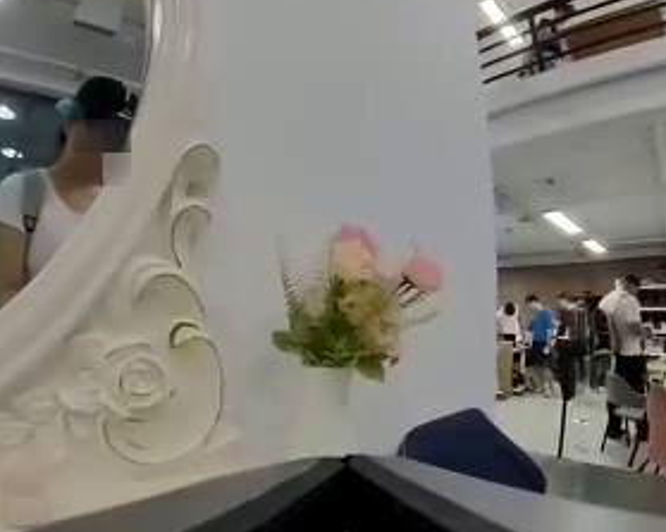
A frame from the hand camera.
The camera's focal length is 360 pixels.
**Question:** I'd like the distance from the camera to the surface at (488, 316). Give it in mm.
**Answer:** Maybe 813 mm.

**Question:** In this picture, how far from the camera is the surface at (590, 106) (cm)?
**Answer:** Roughly 221.3 cm from the viewpoint.

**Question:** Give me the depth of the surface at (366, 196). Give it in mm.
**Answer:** Close to 536 mm.

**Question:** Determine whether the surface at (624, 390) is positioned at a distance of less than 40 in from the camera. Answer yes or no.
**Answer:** no

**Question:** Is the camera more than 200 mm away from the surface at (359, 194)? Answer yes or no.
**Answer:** yes

